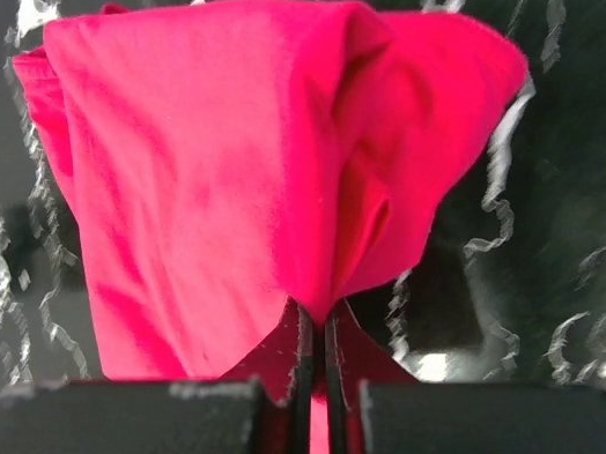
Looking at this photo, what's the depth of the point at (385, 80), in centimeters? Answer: roughly 14.5 cm
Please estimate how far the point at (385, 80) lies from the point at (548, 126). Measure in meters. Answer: roughly 0.091 m
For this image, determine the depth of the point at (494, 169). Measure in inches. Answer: roughly 7.9 in
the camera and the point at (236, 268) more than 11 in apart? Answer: no
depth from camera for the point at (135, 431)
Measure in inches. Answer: roughly 1.3 in
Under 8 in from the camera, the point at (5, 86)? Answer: no
